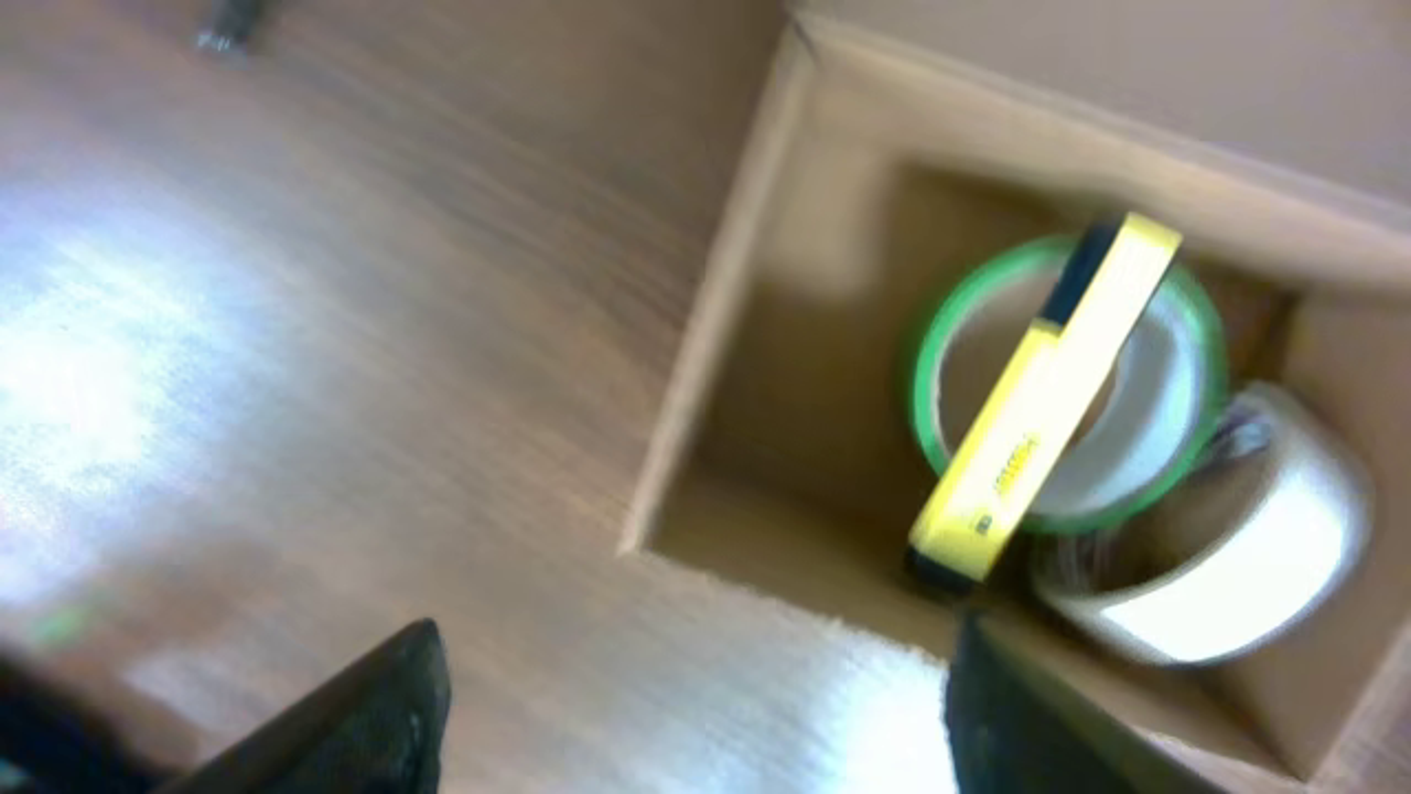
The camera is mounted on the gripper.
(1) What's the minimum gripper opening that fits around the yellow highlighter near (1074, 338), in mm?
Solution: around 24 mm
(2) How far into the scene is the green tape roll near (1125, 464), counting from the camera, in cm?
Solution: around 21.4 cm
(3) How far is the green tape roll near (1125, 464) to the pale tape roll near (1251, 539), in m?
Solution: around 0.038 m
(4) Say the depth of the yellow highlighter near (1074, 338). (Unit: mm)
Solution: around 194 mm
